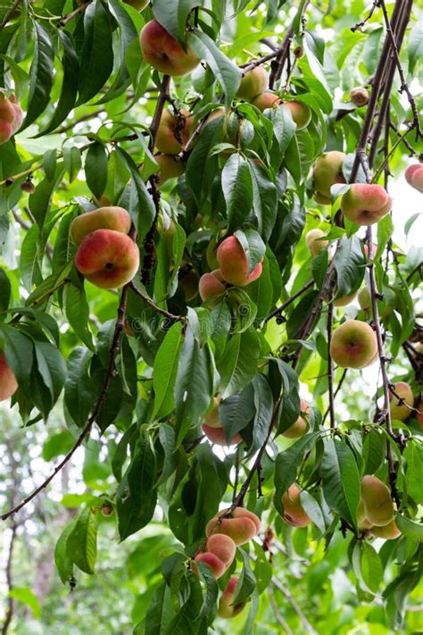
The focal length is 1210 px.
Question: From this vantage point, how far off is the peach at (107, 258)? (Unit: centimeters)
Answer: Depth: 119.0 cm.

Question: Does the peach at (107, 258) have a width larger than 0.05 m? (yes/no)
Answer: Yes

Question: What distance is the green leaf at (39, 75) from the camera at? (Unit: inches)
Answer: It's 47.0 in away.

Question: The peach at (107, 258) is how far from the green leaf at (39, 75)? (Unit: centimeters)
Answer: Approximately 19.2 cm.

